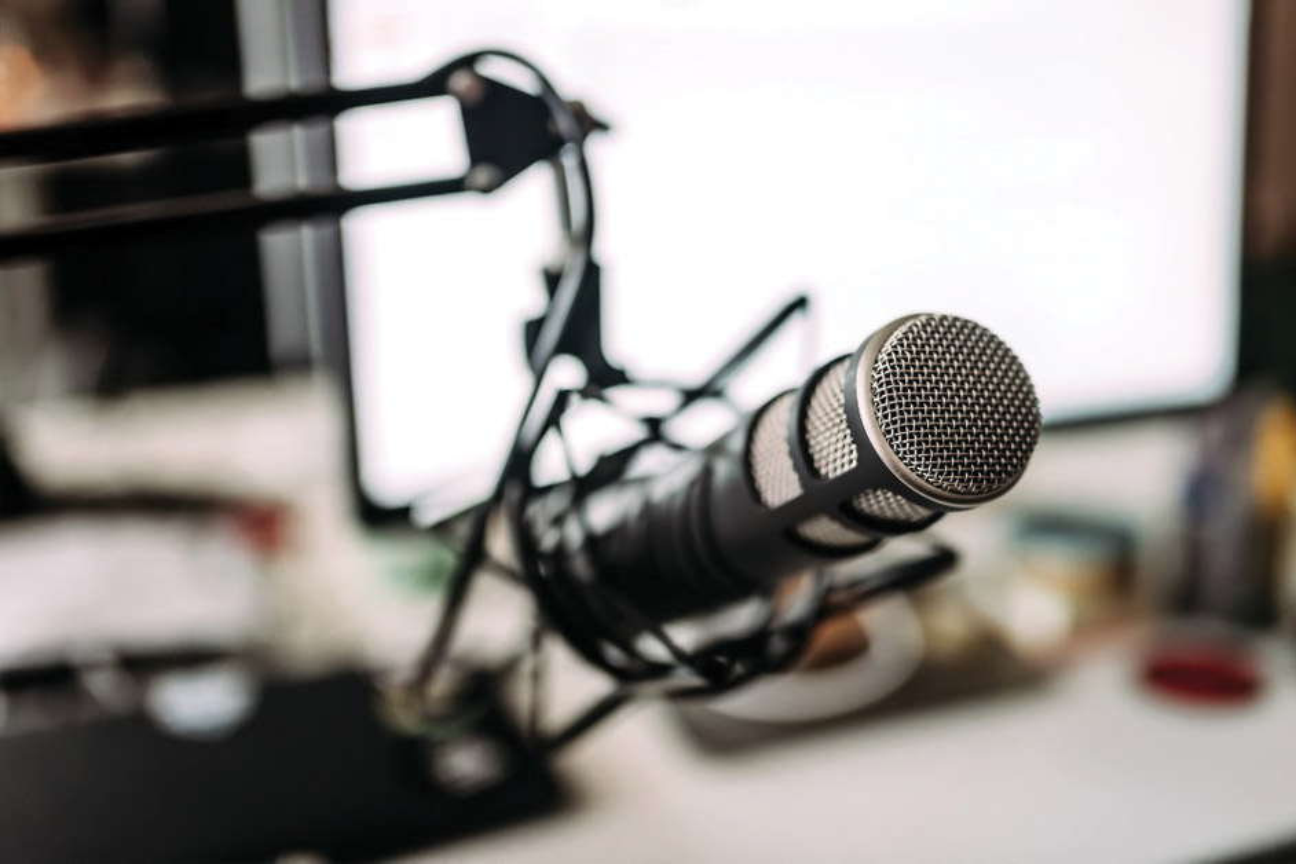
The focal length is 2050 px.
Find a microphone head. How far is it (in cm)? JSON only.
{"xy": [947, 409], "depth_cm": 63.5}
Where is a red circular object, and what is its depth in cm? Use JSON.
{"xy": [1203, 674], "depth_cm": 104.4}
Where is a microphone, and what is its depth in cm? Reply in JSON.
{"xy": [811, 473], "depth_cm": 67.0}
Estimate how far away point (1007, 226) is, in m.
1.110
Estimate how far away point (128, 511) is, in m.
1.241
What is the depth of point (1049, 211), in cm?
112.1
